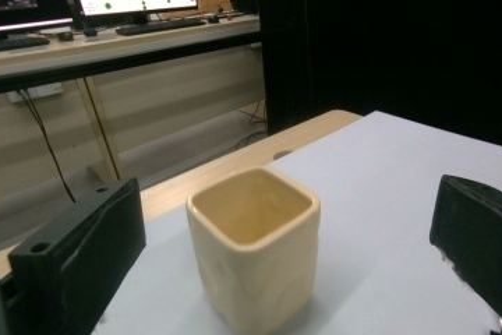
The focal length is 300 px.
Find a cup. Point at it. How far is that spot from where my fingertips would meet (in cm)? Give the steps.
Where the fingertips would meet: at (284, 185), depth ≈ 11.2 cm
Cup: at (254, 254), depth ≈ 18.8 cm
Forward = object depth - fingertip depth = 18.8 - 11.2 = 7.6 cm
Right of the fingertips ≈ -1.1 cm
Down from the fingertips ≈ 4.8 cm
Distance = √(forward² + right² + down²) = √(7.6² + (-1.1)² + 4.8²) = 9.1 cm
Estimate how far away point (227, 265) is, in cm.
19.9
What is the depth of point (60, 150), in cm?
123.8
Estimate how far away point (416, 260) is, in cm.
30.6
